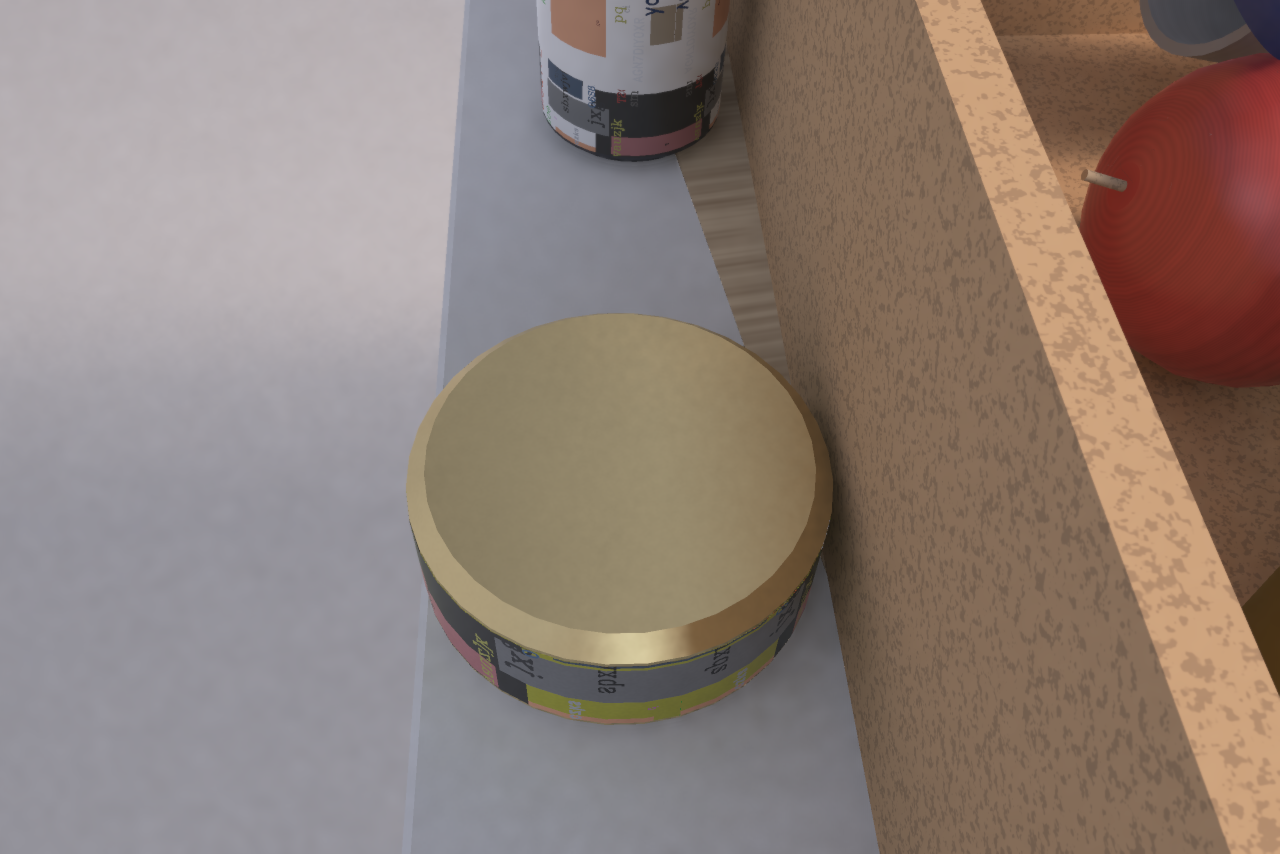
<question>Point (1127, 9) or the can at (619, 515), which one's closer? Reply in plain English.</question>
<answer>The nearer one is the can at (619, 515).</answer>
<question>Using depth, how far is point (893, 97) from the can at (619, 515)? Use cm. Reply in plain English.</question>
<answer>~8.9 cm</answer>
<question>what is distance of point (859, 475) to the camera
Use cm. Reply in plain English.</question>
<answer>Somewhere near 22.0 cm.</answer>
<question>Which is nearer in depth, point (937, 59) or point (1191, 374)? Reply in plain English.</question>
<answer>Point (937, 59) sits closer.</answer>
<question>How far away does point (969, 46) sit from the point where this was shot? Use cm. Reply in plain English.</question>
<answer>16.8 cm from the camera.</answer>
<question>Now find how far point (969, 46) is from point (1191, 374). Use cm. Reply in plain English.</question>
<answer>They're about 13.1 cm apart.</answer>
